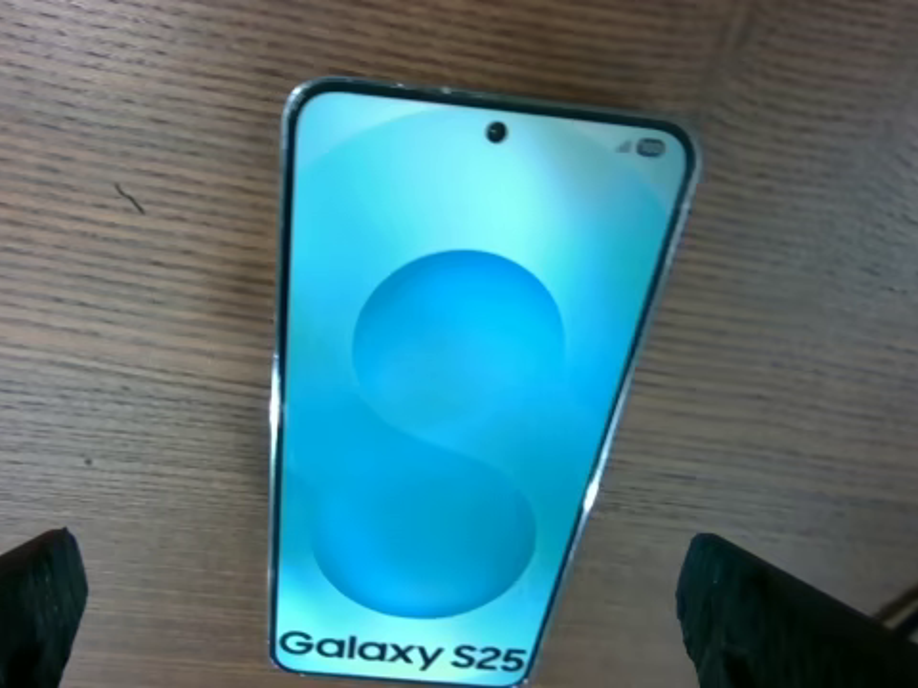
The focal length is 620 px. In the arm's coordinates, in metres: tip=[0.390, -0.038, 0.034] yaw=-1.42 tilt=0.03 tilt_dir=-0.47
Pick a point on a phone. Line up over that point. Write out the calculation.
Phone: pixel (486, 209)
Going straight down, the gripper lands at: (384, 441)
Error right in the image ≈ 0.016 m
Error up in the image ≈ 0.047 m
Image right, in the arm's axes = (cos(yaw), sin(yaw)) = (cos(-1.42), sin(-1.42)) = (0.150, -0.989)
Image up, in the arm's axes = (-sin(yaw), cos(yaw)) = (0.989, 0.150)
Move = error right × image right + error up × image up = 0.016 × (0.150, -0.989) + 0.047 × (0.989, 0.150) = (0.049, -0.009) m
New position = tip + move = (0.390, -0.038) + (0.049, -0.009) = (0.439, -0.047) m
Length of the move = √(0.049² + (-0.009)²) = 0.050 m
Lined up to begin with (within 0.02 m)? 0.050 ≥ 0.02, so no
